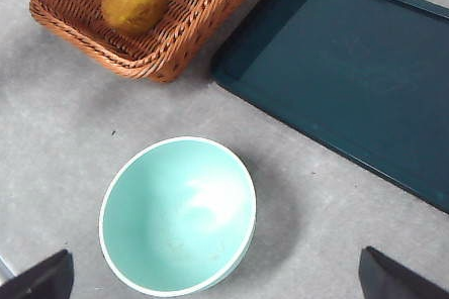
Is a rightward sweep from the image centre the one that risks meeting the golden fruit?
No

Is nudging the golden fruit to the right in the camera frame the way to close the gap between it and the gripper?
Yes

